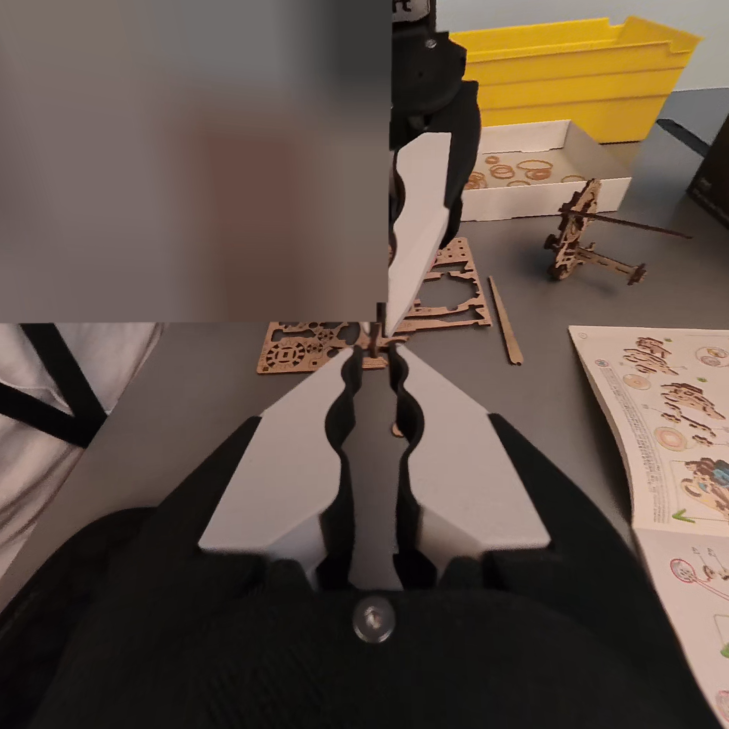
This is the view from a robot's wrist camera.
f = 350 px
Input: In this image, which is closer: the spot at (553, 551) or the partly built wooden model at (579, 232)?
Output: The spot at (553, 551)
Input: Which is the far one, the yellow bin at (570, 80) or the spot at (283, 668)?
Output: The yellow bin at (570, 80)
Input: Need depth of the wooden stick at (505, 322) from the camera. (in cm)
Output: 27.0 centimeters
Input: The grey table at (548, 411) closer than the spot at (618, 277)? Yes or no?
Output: Yes
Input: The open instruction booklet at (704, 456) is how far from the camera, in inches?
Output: 6.8 inches
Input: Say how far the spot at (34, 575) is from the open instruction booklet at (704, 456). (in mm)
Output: 342 millimeters
